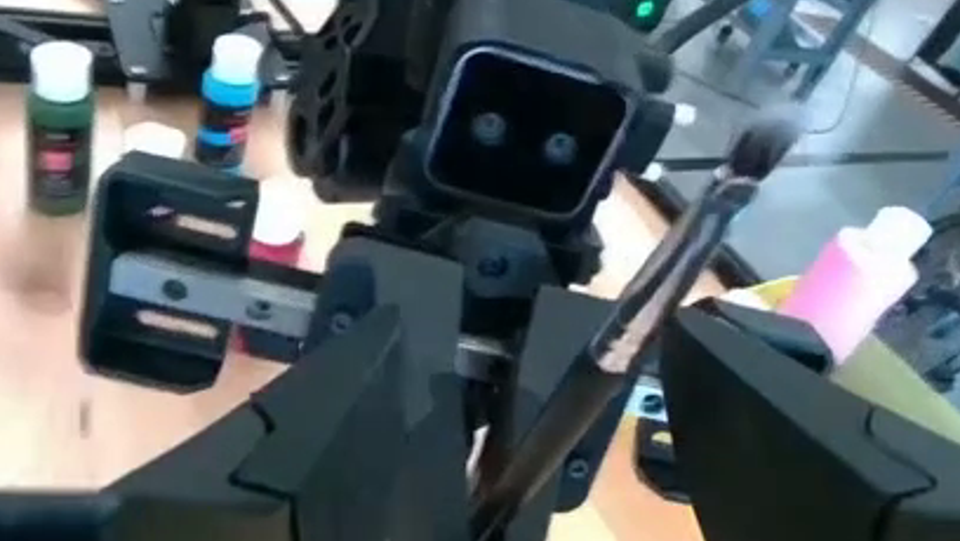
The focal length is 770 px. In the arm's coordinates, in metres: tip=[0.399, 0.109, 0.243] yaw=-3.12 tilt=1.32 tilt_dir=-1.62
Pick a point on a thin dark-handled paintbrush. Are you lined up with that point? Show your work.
Thin dark-handled paintbrush: pixel (650, 299)
Going straight down, the gripper lands at: (465, 494)
Error right in the image ≈ 0.005 m
Error up in the image ≈ -0.011 m, after correcting for the viewing angle (in raw pixels, the point is above the landing spot)
Image right, in the arm's axes = (cos(yaw), sin(yaw)) = (cos(-3.12), sin(-3.12)) = (-1.000, -0.022)
Image up, in the arm's axes = (-sin(yaw), cos(yaw)) = (0.022, -1.000)
Move = error right × image right + error up × image up = 0.005 × (-1.000, -0.022) + (-0.011) × (0.022, -1.000) = (-0.005, 0.011) m
New position = tip + move = (0.399, 0.109) + (-0.005, 0.011) = (0.394, 0.120) m
Distance to move = √((-0.005)² + 0.011²) = 0.012 m
Lined up (within 0.02 m)? 0.012 < 0.02, so yes
